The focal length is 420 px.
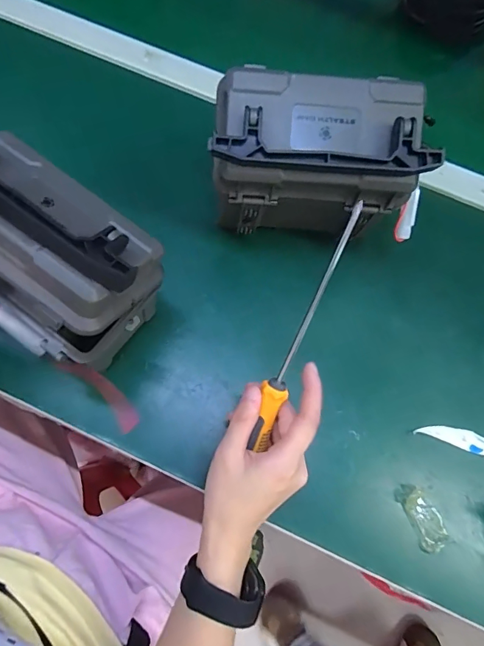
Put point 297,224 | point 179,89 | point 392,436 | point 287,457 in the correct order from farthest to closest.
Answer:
point 179,89, point 297,224, point 392,436, point 287,457

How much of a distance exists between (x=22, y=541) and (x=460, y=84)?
2.691ft

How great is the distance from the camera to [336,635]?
3.020ft

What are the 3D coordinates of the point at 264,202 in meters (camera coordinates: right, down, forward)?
(0.018, -0.105, 0.381)

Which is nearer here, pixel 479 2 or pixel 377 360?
pixel 377 360

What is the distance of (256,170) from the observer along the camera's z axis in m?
0.348

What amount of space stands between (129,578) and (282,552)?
24.86 inches

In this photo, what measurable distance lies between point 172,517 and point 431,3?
750 millimetres

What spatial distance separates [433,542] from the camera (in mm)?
371

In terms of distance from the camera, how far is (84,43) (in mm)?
528

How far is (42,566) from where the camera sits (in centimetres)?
38.2

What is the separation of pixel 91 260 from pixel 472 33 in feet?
2.065

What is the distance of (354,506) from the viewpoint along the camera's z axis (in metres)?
0.380

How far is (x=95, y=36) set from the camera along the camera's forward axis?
0.533 metres

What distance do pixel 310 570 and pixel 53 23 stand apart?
1.100 metres

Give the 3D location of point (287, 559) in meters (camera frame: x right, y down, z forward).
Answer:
(0.101, 0.550, 0.968)

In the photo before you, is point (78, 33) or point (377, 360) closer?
point (377, 360)

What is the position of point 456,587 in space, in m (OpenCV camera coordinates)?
(0.179, 0.224, 0.362)

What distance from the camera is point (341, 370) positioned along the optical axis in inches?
16.62

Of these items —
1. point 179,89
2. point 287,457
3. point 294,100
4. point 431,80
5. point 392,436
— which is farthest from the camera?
point 431,80

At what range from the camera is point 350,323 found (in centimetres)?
43.8

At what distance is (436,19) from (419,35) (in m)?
0.027

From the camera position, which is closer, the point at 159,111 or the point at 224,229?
the point at 224,229
